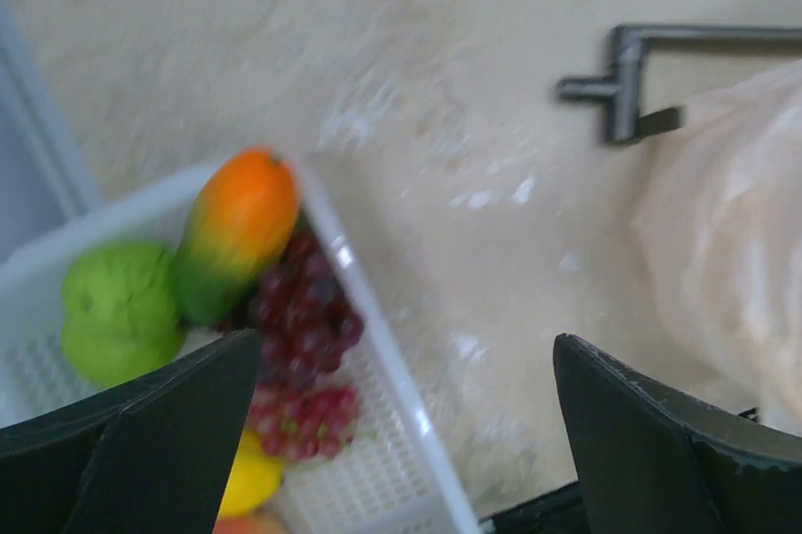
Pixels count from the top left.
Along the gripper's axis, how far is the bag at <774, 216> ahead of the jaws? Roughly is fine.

0.10 m

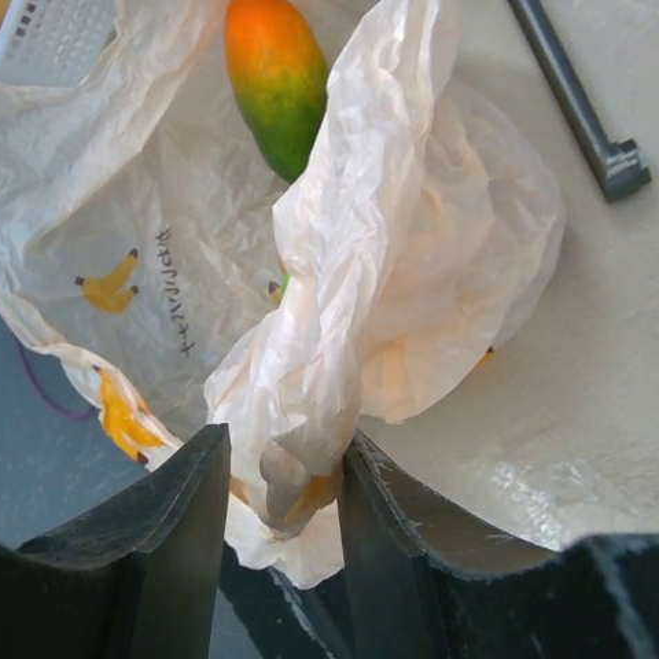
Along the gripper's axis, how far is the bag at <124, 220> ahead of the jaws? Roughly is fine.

0.19 m

